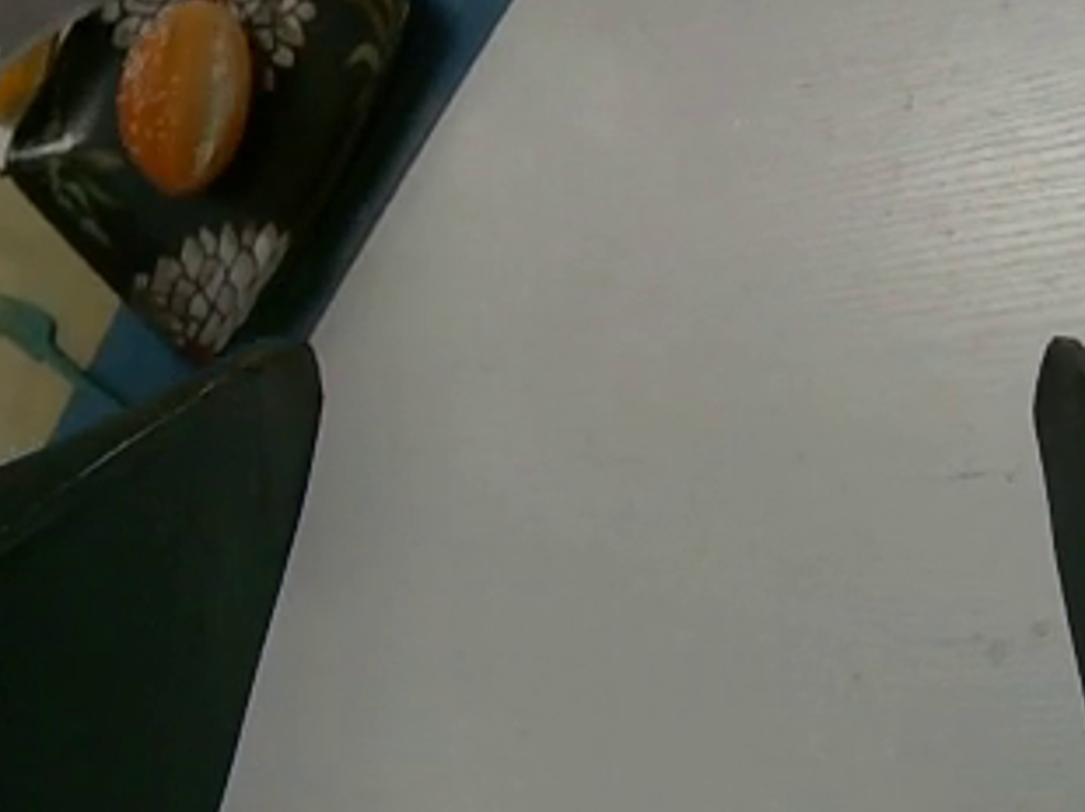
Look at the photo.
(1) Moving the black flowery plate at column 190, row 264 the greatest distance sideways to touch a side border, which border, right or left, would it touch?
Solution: right
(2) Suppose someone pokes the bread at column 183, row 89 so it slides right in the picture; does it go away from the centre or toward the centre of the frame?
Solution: toward the centre
